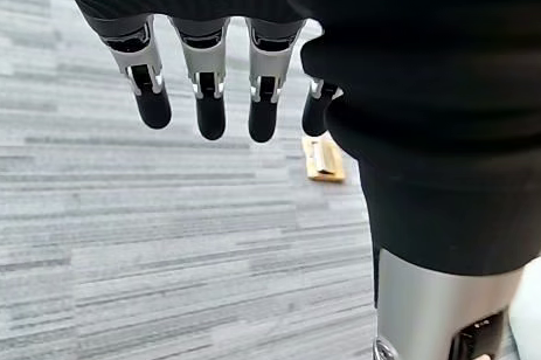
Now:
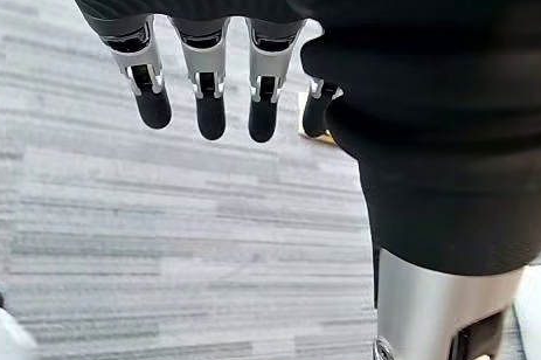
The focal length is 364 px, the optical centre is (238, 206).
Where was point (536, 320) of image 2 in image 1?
[522, 310]
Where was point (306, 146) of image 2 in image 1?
[316, 188]
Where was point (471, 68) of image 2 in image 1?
on the gripper
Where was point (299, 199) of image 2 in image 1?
[317, 241]
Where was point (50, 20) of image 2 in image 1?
[65, 109]
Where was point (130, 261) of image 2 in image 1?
[185, 339]
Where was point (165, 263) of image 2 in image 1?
[215, 332]
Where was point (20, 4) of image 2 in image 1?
[32, 97]
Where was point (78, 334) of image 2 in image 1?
out of view
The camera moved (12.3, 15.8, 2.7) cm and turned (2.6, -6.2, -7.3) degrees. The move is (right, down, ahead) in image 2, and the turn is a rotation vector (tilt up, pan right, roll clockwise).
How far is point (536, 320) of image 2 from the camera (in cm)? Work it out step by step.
In image 1: (522, 310)
Lens distortion: small
Corrected for the turn = (522, 310) rotated by (-2.6, 6.2, 7.3) degrees = (578, 382)
Disparity in y = 382 - 320 = 62 px
Pixels from centre = 382 - 206 = 176 px
Depth = (focal length * move down - pixels from centre * move ahead) / disparity = (364 * 15.8 - 176 * 2.7) / 62 = (5751.2 - 475.2) / 62 = 5276 / 62 = 85.1 cm
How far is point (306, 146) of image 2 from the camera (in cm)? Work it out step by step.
In image 1: (316, 188)
Lens distortion: small
Corrected for the turn = (316, 188) rotated by (-2.6, 6.2, 7.3) degrees = (359, 217)
Disparity in y = 217 - 146 = 71 px
Pixels from centre = 217 - 206 = 11 px
Depth = (focal length * move down - pixels from centre * move ahead) / disparity = (364 * 15.8 - 11 * 2.7) / 71 = (5751.2 - 29.7) / 71 = 5721.5 / 71 = 80.6 cm
